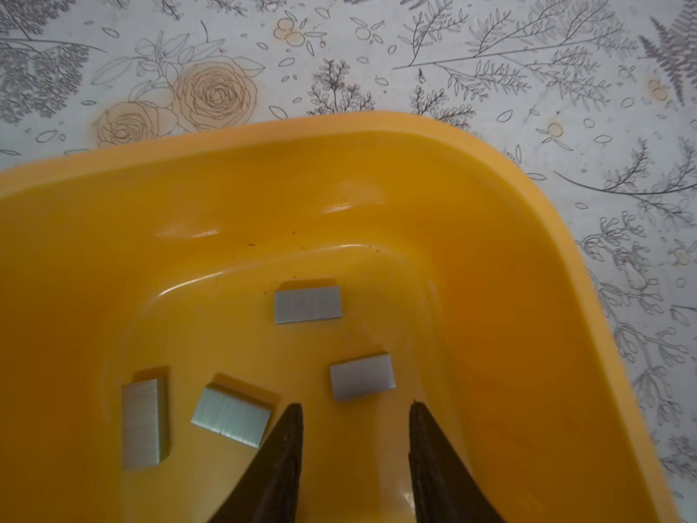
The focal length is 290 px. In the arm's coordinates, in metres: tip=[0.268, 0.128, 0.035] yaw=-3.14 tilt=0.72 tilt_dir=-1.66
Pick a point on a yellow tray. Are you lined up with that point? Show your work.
Yellow tray: at (508, 280)
Going straight down, the gripper lands at: (348, 404)
Offset right in the picture ≈ 0.045 m
Offset up in the picture ≈ 0.041 m
Picture right, in the arm's axes = (cos(yaw), sin(yaw)) = (cos(-3.14), sin(-3.14)) = (-1.000, -0.002)
Picture up, in the arm's axes = (-sin(yaw), cos(yaw)) = (0.002, -1.000)
Move = offset right * picture right + offset up * picture up = 0.045 * (-1.000, -0.002) + 0.041 * (0.002, -1.000) = (-0.045, -0.041) m
Target = tip + move = (0.268, 0.128) + (-0.045, -0.041) = (0.223, 0.087) m
Length of the move = sqrt((-0.045)^2 + (-0.041)^2) = 0.061 m
Lined up (within 0.02 m)? 0.061 >= 0.02, so no
